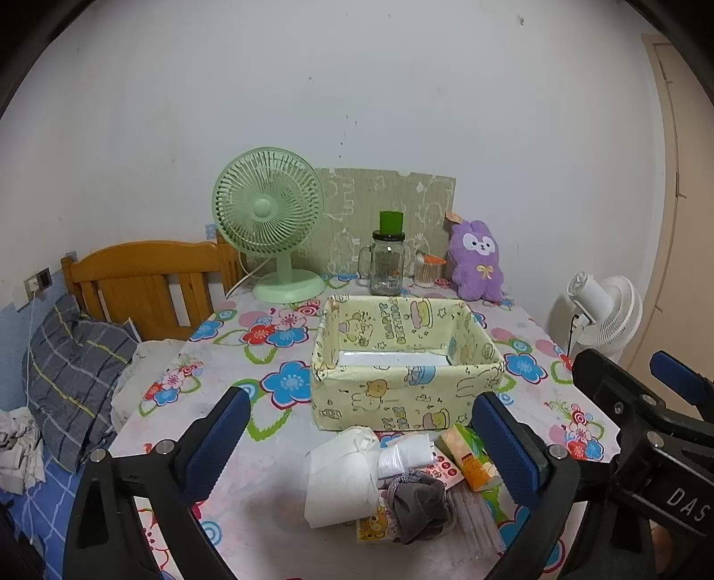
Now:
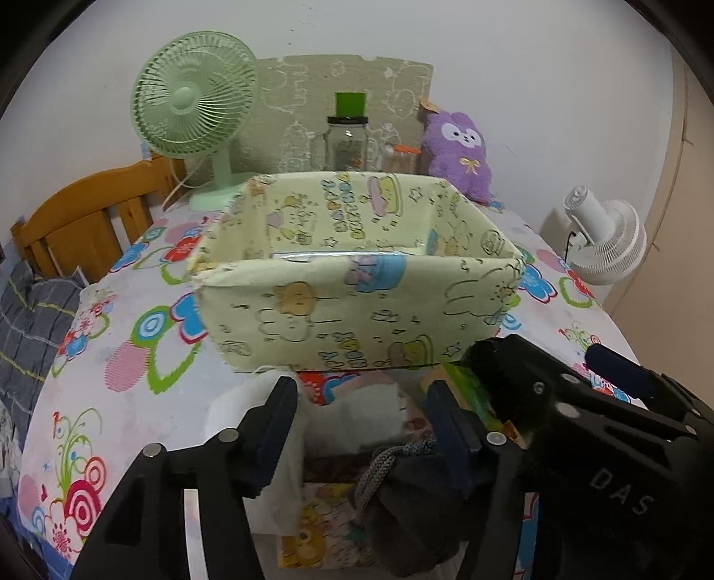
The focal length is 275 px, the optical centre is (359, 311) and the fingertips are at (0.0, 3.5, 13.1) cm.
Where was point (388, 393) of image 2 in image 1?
[425, 441]
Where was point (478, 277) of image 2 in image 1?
[475, 375]
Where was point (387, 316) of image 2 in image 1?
[424, 398]
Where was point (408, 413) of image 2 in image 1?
[435, 451]
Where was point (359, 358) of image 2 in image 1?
[404, 422]
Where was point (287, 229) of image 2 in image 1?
[352, 334]
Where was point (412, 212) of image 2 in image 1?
[439, 325]
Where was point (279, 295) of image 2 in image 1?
[368, 386]
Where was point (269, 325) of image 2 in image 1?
[357, 401]
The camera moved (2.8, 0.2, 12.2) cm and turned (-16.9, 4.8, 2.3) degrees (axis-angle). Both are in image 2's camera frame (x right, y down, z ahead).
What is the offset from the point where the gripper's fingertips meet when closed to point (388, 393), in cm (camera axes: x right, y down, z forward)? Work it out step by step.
In image 1: (425, 441)
Lens distortion: too large to triangulate
Depth ≈ 14.1 cm
Right of the camera = (x − centre x) × depth / focal length = (388 − 359) × 14.1 / 275 = 1.5 cm
Down from the camera = (y − centre y) × depth / focal length = (393 − 311) × 14.1 / 275 = 4.2 cm
Offset = (right, down, depth) − fingertips = (1.5, 4.2, 14.1) − (0.0, 3.5, 13.1) = (1.5, 0.7, 1.0) cm
Would closing now pinch that exact spot? maybe
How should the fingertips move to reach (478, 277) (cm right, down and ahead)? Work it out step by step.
In image 1: (475, 375)
Lens distortion: too large to triangulate
Depth ≈ 14.2 cm
Right of the camera ≈ 6.6 cm
Down from the camera ≈ -1.9 cm
Offset = (right, down, depth) − fingertips = (6.6, -1.9, 14.2) − (0.0, 3.5, 13.1) = (6.6, -5.4, 1.1) cm
Would closing now pinch that exact spot? no
